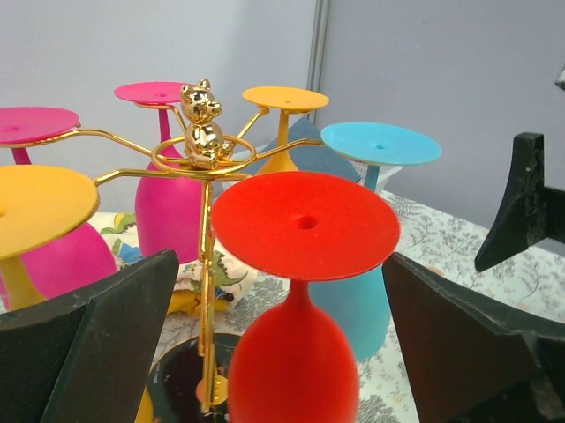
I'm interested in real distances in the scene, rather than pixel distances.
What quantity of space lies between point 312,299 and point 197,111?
0.16 meters

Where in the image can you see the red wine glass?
(296, 361)

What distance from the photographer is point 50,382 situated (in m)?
0.07

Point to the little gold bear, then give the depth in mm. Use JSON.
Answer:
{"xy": [201, 123], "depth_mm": 201}

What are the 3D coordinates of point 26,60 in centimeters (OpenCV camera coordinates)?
(-33.1, -20.1, 43.6)

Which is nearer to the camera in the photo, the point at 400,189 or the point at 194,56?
the point at 194,56

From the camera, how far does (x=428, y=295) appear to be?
105 mm

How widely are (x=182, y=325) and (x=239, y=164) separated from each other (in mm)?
320

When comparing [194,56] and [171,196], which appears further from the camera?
[194,56]

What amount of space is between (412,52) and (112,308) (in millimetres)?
843

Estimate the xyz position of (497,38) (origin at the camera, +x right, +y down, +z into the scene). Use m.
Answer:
(0.414, -0.347, 0.660)

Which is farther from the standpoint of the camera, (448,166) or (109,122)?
(448,166)

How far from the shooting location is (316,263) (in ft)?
0.37

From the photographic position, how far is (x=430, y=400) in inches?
4.07

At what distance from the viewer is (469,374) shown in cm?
8.2

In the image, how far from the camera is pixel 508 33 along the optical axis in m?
0.65

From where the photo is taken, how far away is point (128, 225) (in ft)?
1.84

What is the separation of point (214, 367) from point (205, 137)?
0.19 m

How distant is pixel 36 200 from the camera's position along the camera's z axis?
0.14 m
